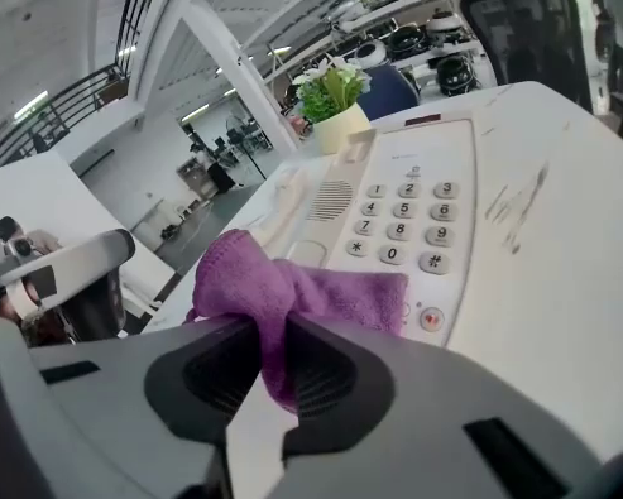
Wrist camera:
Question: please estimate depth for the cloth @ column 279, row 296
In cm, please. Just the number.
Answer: 10.0

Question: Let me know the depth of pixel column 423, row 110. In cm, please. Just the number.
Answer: 33.1

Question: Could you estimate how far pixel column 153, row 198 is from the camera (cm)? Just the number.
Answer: 350.0

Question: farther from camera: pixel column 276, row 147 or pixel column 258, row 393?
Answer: pixel column 276, row 147

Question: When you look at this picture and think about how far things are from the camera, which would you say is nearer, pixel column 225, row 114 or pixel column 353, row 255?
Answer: pixel column 353, row 255

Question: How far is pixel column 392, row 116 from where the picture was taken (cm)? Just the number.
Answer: 38.6

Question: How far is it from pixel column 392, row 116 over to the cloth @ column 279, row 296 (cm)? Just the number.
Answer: 49.2

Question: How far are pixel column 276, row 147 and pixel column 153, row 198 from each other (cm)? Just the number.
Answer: 367.5

